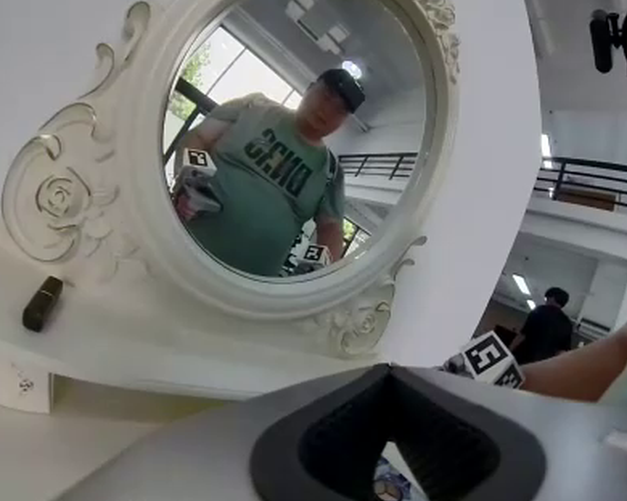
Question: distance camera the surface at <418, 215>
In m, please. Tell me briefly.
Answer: Around 0.473m.

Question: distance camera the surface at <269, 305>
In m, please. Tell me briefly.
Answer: Around 0.376m.

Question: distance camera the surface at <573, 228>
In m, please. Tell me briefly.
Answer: Around 1.823m.

